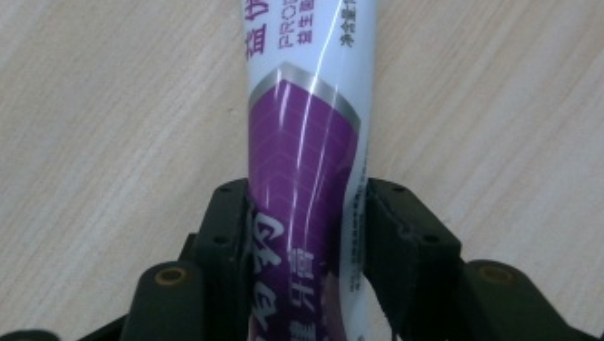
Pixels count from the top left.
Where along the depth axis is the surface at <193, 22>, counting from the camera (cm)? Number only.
11.8
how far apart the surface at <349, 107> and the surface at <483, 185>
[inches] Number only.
2.4
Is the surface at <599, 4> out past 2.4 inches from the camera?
Yep.
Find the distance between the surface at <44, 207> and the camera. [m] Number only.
0.111
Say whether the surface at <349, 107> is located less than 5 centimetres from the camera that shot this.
Nope.
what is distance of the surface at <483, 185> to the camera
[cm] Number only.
12.3
